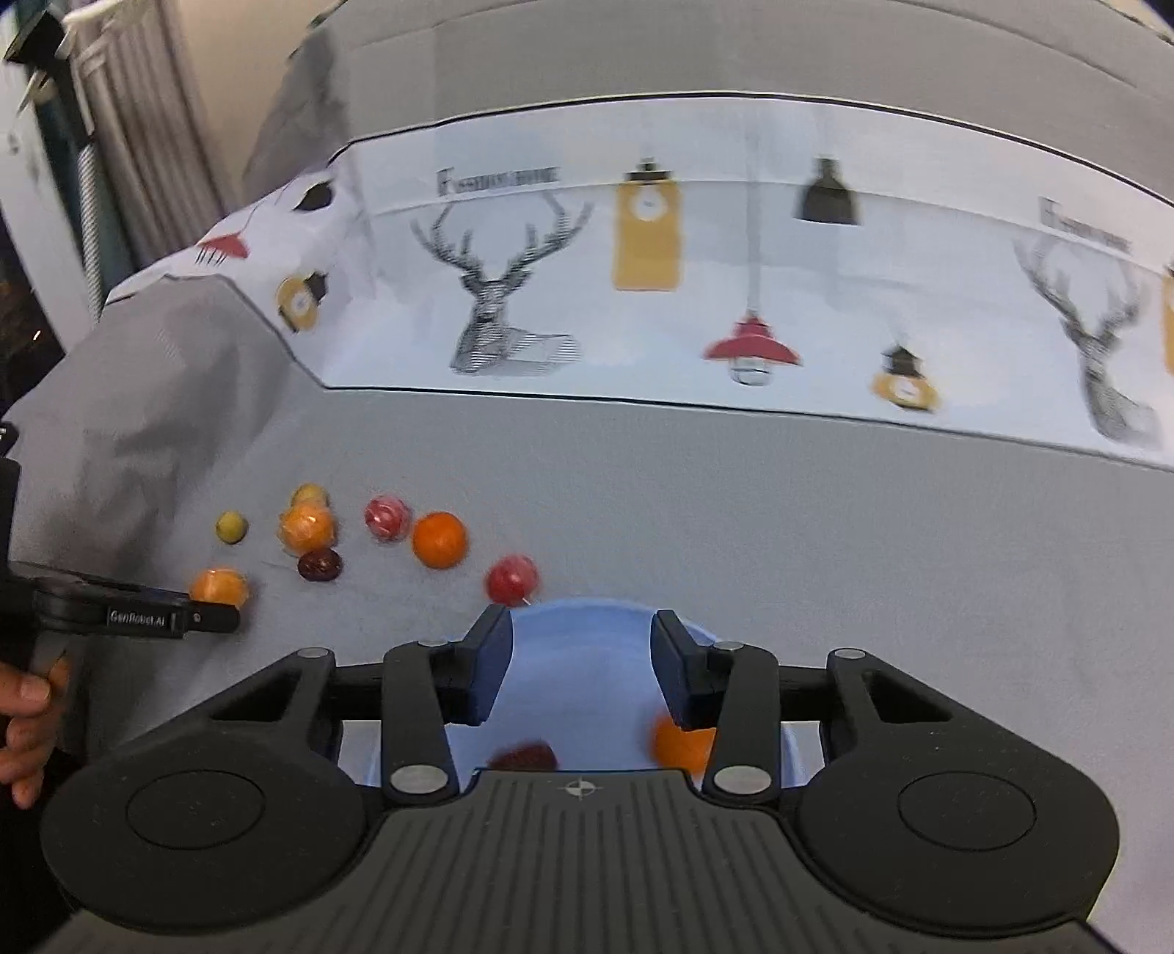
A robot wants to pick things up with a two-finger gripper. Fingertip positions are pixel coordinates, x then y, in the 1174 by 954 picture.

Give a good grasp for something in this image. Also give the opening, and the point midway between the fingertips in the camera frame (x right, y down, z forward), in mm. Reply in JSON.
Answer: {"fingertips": [[406, 568], [481, 528]], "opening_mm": 57, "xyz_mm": [-91, 36, 353]}

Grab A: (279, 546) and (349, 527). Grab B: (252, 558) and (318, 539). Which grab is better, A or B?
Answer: A

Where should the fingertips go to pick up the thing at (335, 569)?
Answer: [[274, 553], [351, 524]]

